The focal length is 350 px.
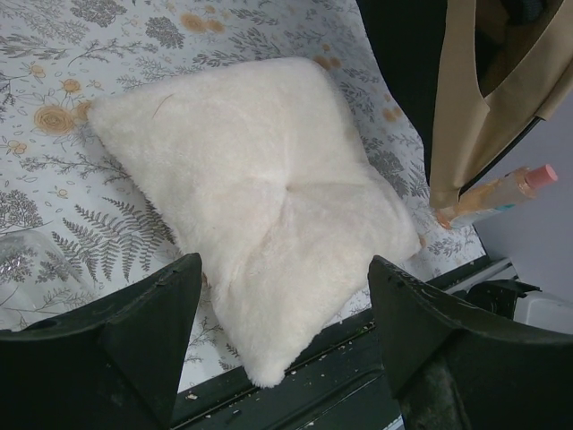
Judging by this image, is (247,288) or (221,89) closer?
(247,288)

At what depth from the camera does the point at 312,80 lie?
475 mm

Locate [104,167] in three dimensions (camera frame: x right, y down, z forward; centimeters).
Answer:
(-21.8, -6.0, 41.1)

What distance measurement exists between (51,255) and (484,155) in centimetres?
47.0

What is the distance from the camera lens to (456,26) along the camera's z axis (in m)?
0.337

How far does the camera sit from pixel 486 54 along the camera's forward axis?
1.266ft

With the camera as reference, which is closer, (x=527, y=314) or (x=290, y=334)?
(x=290, y=334)

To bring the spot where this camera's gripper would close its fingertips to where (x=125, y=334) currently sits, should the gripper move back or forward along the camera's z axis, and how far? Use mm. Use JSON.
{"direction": "back", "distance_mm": 69}

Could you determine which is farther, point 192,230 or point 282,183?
point 282,183

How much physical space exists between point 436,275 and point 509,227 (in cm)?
27.1

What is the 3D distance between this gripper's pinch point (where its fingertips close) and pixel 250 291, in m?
0.217

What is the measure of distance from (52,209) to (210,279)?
0.186m

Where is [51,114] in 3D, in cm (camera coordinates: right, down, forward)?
(-27.6, -12.2, 40.3)

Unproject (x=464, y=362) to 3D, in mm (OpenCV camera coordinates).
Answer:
(36, 29, 70)

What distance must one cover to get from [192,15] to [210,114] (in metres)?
0.315

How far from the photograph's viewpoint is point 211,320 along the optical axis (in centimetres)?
40.8

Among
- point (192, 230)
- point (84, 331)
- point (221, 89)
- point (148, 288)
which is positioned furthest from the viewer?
point (221, 89)

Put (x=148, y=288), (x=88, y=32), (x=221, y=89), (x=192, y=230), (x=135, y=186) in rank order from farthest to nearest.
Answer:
(x=88, y=32), (x=135, y=186), (x=221, y=89), (x=192, y=230), (x=148, y=288)

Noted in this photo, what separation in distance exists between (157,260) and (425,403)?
14.35 inches

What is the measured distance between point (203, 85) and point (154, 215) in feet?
0.533

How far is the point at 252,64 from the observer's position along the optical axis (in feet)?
1.438

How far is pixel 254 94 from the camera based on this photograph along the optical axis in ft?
1.333

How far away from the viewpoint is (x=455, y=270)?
2.199 ft

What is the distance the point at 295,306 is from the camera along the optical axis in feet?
1.163

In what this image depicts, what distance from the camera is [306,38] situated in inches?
27.95

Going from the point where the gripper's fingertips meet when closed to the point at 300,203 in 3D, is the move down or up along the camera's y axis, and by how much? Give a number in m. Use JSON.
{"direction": "up", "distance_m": 0.037}

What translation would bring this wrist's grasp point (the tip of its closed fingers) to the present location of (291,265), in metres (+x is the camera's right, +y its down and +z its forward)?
(0.006, 0.031, 0.220)
